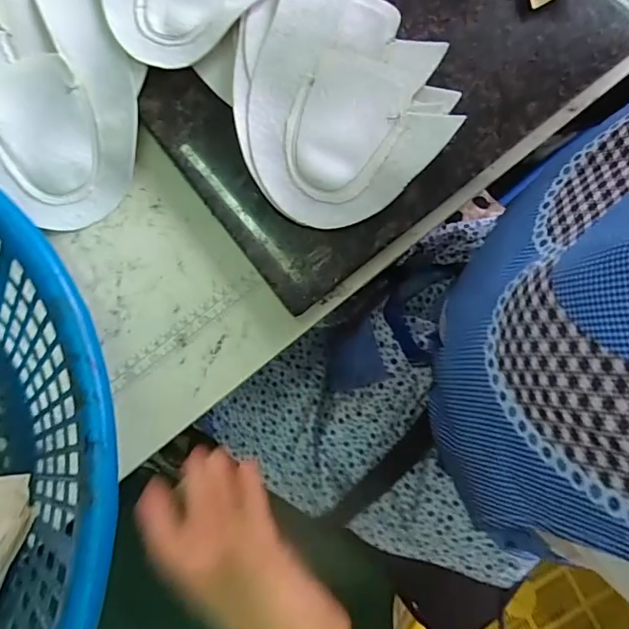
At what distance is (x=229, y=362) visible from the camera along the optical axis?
16.66 inches

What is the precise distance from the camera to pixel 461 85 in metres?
0.412

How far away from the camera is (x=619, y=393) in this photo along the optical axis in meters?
0.204

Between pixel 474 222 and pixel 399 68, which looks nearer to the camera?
pixel 399 68

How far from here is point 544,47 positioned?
415 millimetres

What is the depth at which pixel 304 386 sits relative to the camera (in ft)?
1.852

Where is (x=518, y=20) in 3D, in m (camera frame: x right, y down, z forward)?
(0.191, -0.276, 0.413)

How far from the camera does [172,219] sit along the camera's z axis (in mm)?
430

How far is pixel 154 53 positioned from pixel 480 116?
29.7cm

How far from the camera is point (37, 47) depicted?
1.288 feet

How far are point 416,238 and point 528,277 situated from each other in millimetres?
182

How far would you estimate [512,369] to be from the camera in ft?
0.834

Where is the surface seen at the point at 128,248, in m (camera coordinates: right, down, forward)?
(-0.166, -0.062, 0.430)

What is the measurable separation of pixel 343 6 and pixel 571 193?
27.2 cm

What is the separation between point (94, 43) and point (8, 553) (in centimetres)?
40.1

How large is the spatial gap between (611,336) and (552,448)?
0.059 meters

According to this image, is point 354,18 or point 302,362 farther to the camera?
point 302,362

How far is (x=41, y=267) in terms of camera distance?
325 millimetres

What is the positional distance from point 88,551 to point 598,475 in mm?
268

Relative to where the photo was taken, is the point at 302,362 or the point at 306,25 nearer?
the point at 306,25

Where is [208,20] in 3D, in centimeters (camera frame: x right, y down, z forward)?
(-9.6, -26.7, 40.0)
